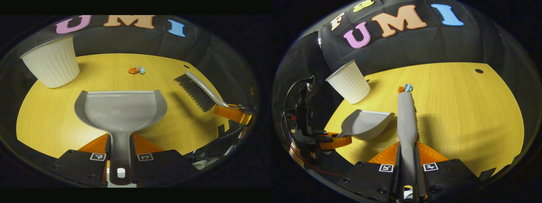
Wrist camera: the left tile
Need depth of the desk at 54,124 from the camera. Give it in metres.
0.177 metres
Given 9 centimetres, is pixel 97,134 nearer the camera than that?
No
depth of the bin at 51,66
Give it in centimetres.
16.9 centimetres
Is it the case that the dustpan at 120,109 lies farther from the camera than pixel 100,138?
Yes
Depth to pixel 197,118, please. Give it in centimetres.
27.9 centimetres
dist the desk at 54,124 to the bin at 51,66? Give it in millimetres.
210 millimetres
